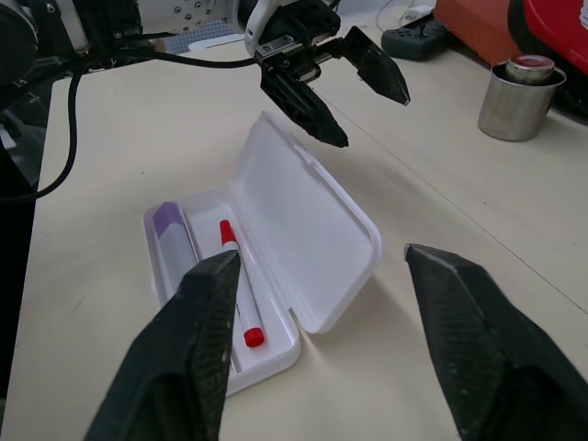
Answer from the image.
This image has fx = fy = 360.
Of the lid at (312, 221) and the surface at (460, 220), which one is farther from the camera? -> Probably the surface at (460, 220).
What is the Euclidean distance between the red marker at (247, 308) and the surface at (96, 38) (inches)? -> Just about 8.6 in.
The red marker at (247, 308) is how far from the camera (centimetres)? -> Its depth is about 27.0 cm.
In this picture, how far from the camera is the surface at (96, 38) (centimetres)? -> 24.8 cm or so.
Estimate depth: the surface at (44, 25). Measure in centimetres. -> About 22.7 cm from the camera.
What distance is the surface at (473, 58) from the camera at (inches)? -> 23.5 in from the camera.
